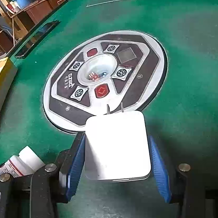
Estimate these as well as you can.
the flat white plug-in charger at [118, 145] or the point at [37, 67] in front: The flat white plug-in charger at [118, 145].
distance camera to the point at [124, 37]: 246 mm.
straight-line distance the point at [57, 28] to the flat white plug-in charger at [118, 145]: 411 mm.
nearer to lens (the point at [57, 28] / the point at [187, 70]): The point at [187, 70].
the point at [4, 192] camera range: 57 mm.
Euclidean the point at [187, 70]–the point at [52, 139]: 183 mm.
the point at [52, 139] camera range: 189 mm.
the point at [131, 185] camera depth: 129 mm.
